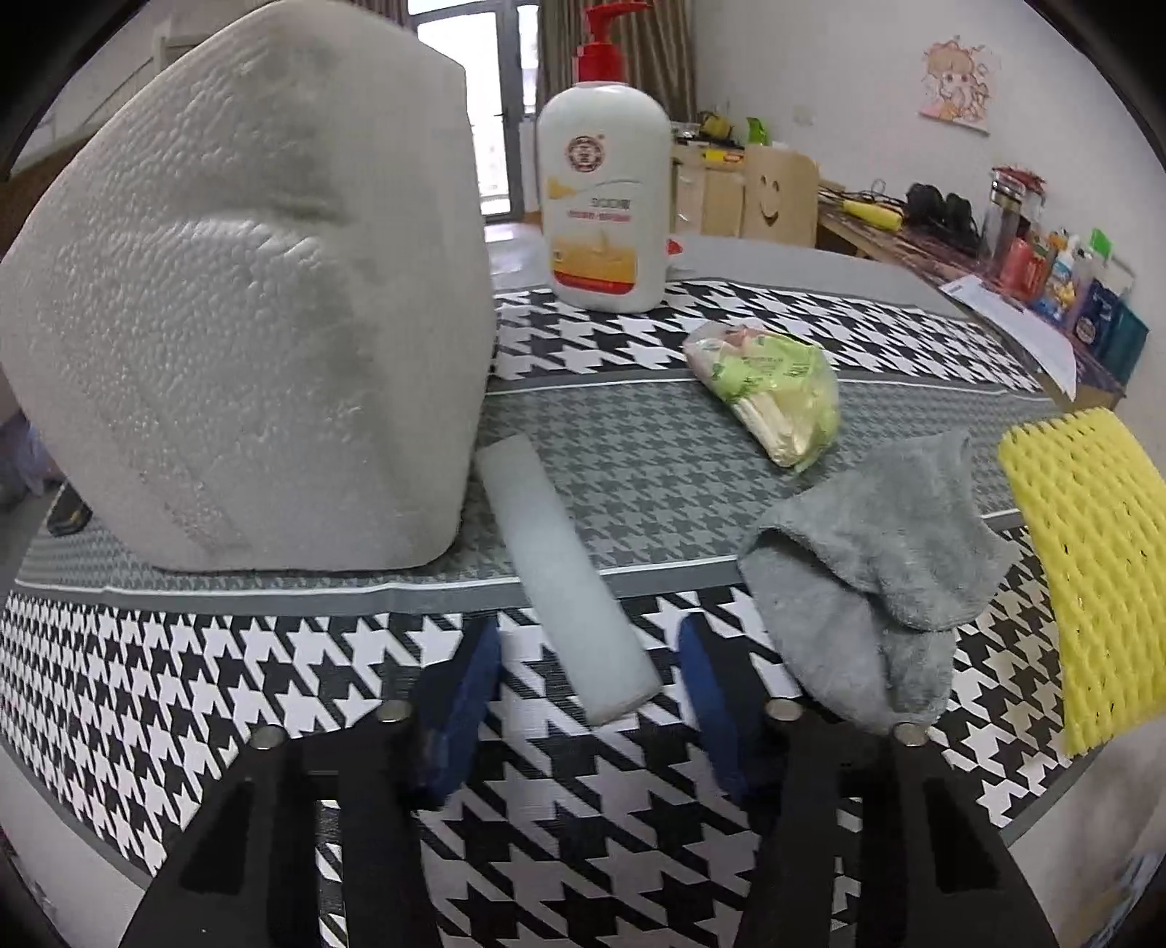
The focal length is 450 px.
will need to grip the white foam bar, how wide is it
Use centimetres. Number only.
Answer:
2.2
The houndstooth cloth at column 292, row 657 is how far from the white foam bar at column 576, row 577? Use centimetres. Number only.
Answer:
10.2
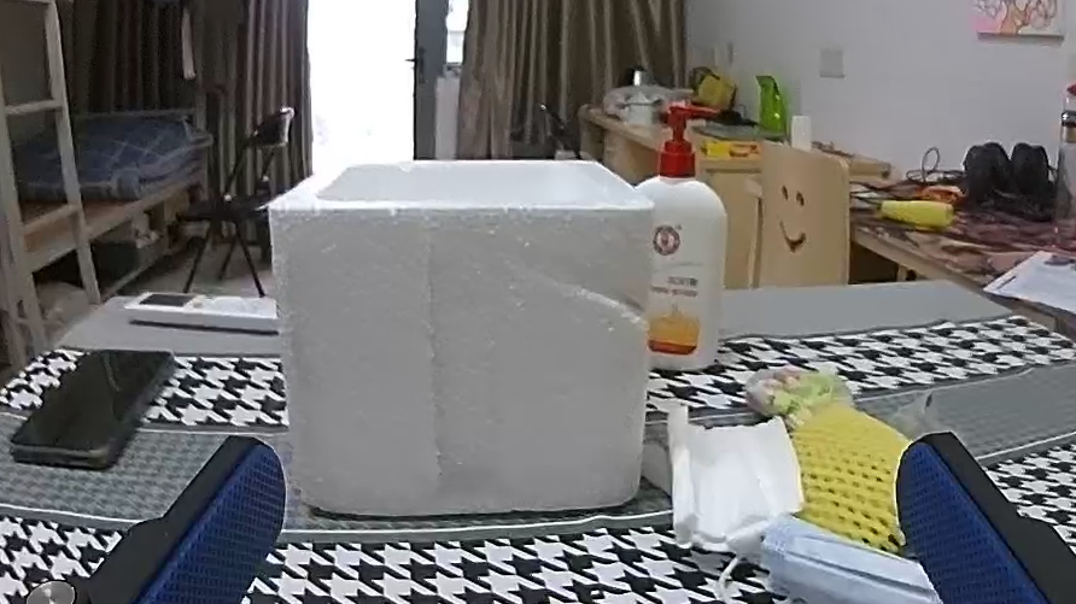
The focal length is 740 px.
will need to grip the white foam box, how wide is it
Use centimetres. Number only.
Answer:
17.5
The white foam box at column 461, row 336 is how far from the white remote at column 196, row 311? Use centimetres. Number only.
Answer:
38.1
